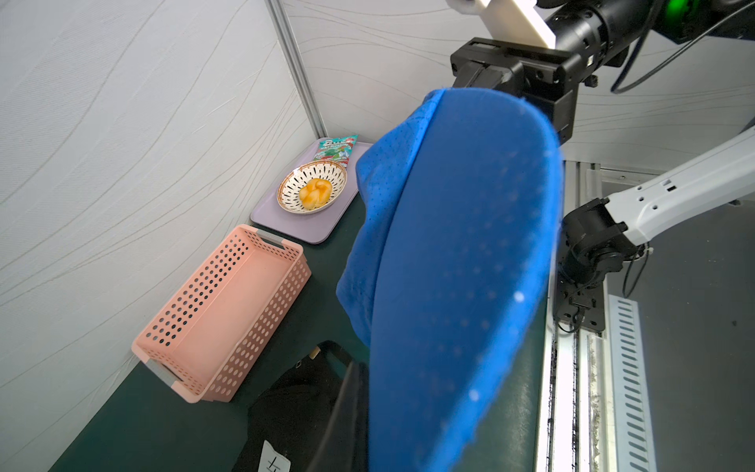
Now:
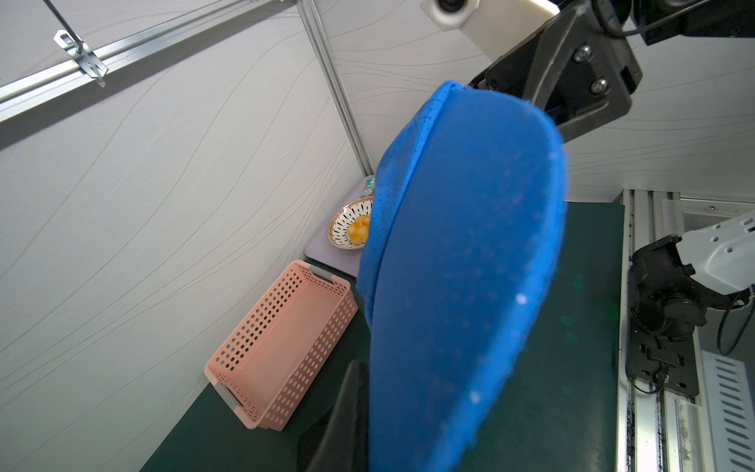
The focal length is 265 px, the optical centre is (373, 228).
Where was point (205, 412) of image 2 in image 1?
[137, 389]
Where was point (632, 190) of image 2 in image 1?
[564, 161]
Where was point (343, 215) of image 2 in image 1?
[294, 178]
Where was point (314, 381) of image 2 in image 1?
[264, 348]
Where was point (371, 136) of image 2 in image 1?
[324, 93]
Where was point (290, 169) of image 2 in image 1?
[231, 122]
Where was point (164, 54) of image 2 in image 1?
out of view
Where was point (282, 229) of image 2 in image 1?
[223, 191]
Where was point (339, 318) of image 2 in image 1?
[292, 283]
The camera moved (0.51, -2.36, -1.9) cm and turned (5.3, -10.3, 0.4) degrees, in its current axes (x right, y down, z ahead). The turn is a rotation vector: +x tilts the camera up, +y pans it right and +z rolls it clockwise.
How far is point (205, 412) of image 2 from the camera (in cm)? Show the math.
Same point in image 1: (137, 389)
Lens distortion: small, but non-square pixels can throw off triangulation
Depth ≈ 57.1 cm
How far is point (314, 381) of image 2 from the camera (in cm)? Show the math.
Same point in image 1: (264, 348)
Lens distortion: small, but non-square pixels can throw off triangulation
Depth ≈ 53.8 cm
